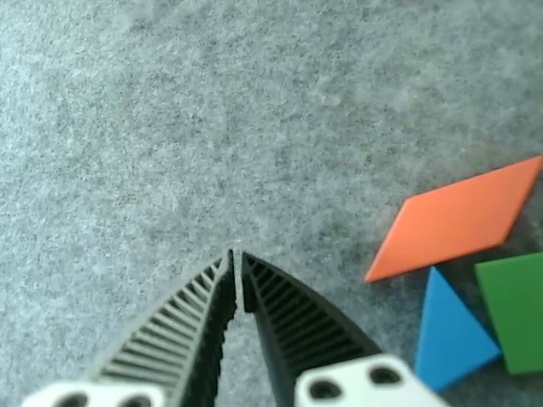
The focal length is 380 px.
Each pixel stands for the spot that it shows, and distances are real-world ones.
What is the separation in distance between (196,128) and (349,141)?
75 millimetres

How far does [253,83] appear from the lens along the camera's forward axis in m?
0.19

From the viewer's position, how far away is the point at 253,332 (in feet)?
0.51

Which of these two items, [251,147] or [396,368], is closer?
[396,368]

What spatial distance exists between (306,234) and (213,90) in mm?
87

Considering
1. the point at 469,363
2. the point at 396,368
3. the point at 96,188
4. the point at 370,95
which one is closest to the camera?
the point at 396,368

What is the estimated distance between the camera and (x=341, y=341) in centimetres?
8.9

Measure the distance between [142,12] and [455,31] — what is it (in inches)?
6.53

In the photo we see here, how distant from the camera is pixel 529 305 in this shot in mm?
123

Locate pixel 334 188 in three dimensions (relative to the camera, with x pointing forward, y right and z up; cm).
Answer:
(16.3, 2.7, 0.6)

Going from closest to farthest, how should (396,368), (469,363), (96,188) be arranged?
(396,368), (469,363), (96,188)

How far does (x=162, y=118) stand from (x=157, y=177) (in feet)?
0.10

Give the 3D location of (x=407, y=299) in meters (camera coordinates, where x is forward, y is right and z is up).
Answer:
(0.144, 0.051, -0.036)

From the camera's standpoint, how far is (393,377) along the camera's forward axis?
0.240ft

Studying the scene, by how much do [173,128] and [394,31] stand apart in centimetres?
11.3

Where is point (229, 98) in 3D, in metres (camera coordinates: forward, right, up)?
(0.188, -0.021, 0.051)

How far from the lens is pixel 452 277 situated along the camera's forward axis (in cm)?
14.0

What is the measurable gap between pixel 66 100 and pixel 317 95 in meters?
0.15

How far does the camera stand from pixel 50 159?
22.0cm

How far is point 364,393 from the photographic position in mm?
68

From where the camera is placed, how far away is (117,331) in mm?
179

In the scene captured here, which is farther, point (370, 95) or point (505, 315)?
point (370, 95)

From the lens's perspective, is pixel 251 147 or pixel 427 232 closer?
pixel 427 232
